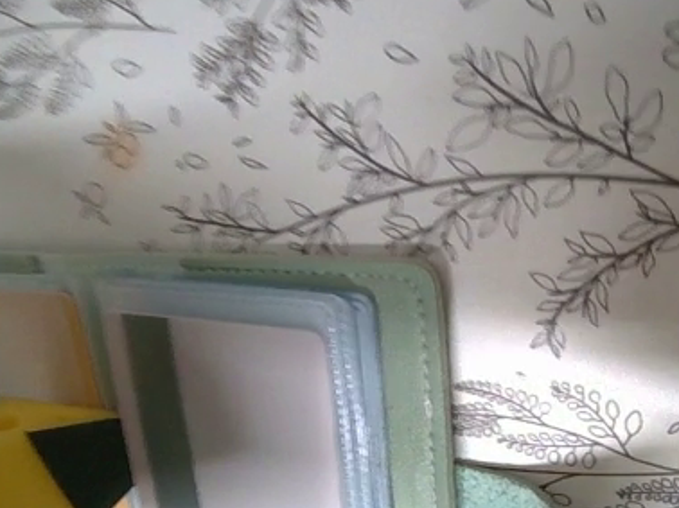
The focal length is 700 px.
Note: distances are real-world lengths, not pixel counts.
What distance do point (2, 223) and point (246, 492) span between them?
0.092 meters

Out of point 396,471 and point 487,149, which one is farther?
point 396,471

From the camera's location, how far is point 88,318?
0.167 metres

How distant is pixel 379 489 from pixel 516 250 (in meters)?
0.058

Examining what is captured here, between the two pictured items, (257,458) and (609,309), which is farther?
(257,458)

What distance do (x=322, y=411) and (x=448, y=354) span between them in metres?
0.029

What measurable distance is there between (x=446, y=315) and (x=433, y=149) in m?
0.030

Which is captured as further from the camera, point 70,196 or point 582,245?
point 70,196

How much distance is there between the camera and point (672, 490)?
11.5 cm

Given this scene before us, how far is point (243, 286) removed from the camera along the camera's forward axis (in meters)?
0.144

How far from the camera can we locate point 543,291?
0.385 ft

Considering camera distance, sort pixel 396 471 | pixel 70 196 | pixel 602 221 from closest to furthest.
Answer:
1. pixel 602 221
2. pixel 396 471
3. pixel 70 196

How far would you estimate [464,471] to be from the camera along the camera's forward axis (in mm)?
135

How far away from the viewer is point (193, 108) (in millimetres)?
144

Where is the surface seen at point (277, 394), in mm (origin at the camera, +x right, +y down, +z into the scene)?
(-12, 28, 142)

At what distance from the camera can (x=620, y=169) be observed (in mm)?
106

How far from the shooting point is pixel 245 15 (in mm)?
132

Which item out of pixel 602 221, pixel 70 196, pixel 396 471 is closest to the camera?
pixel 602 221

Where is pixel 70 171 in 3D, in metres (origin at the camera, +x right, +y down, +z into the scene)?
(-0.060, -0.018, 0.166)

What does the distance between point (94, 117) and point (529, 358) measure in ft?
0.343

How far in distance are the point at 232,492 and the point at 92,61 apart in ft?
0.316

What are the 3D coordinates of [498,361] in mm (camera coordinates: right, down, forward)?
(29, 20, 125)

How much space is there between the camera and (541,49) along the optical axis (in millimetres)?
107
